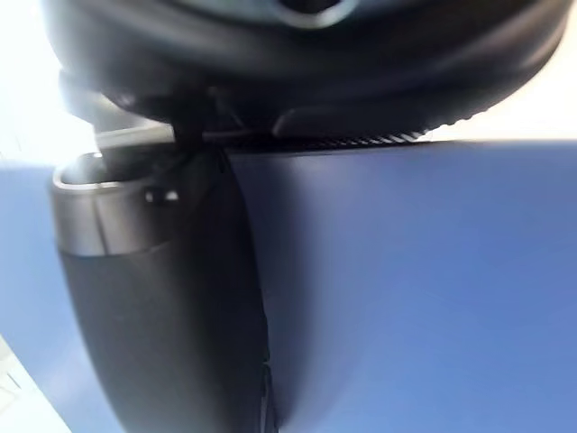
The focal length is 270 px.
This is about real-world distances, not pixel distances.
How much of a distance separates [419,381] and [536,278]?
0.191ft

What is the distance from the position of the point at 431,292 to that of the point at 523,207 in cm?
3.8

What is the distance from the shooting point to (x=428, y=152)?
0.08 meters

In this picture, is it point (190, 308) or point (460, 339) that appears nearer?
point (190, 308)

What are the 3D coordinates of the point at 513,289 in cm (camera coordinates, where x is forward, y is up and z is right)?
(9.0, -2.3, 7.3)

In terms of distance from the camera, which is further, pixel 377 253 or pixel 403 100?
pixel 377 253

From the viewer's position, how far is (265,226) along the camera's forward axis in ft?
0.31

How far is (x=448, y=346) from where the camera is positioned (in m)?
0.10

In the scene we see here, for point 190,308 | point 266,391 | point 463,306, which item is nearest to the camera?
point 190,308

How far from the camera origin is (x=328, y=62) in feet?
0.17

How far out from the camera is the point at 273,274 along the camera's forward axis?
0.10 meters

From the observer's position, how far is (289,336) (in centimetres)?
11.1

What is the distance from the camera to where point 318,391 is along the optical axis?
120mm

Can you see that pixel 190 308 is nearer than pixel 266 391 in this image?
Yes

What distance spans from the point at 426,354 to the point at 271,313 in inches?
2.43

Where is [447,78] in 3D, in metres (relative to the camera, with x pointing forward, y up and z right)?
(0.056, 0.029, 0.032)

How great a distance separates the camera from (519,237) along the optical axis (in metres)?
0.08

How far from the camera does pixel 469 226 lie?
0.09 meters

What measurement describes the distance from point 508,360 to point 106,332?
0.13 metres

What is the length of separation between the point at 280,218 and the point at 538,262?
0.08m

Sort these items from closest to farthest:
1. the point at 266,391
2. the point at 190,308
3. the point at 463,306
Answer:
the point at 190,308
the point at 266,391
the point at 463,306

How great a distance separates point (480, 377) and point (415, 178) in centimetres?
8.5

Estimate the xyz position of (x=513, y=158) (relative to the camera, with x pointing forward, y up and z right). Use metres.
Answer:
(0.077, 0.018, 0.062)
